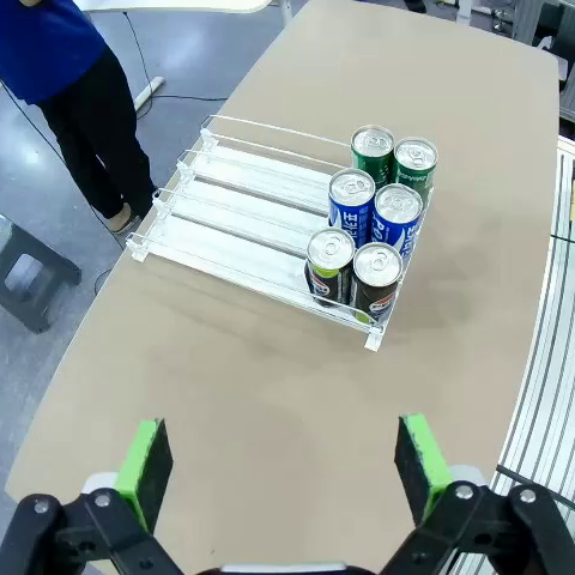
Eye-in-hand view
What sign is the dark can seen at column 376, row 272's horizontal offset from centre if rightward counts as positive, positive or negative? Positive.
Trimming one side off the image so that the dark can seen at column 376, row 272 is cut out, which side goes, the left or right? Right.
